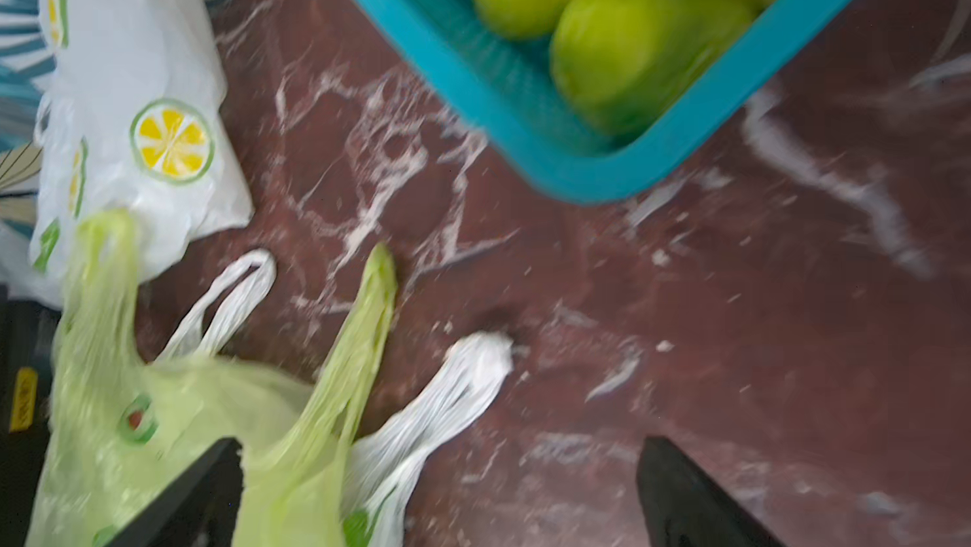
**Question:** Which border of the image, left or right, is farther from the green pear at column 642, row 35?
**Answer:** Left.

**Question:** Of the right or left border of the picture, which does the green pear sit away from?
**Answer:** Left.

